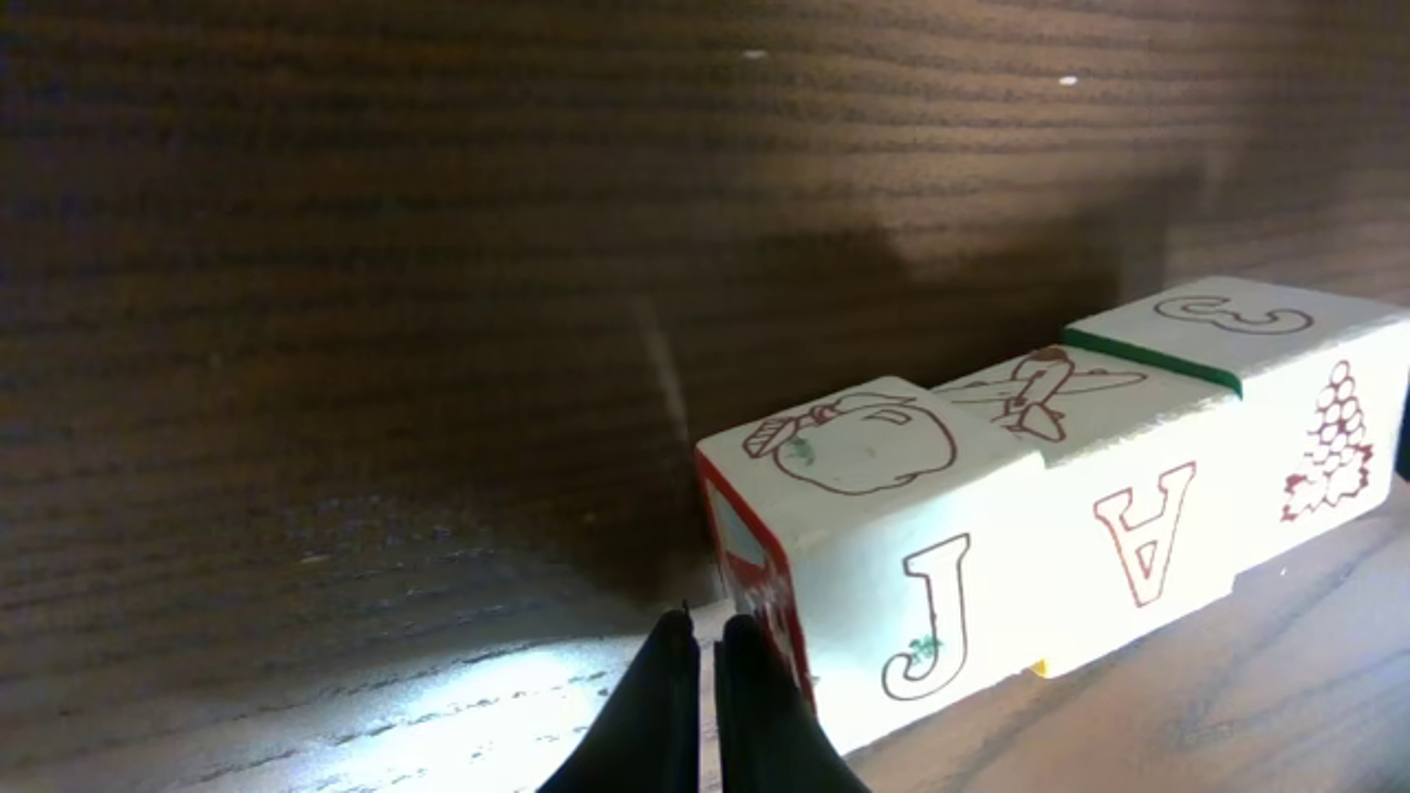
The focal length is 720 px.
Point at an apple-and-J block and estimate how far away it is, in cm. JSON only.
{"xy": [972, 527], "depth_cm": 7.4}
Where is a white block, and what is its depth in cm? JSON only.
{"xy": [1129, 426], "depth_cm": 8.0}
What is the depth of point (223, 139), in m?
0.062
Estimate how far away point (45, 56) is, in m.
0.056
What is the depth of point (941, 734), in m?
0.141
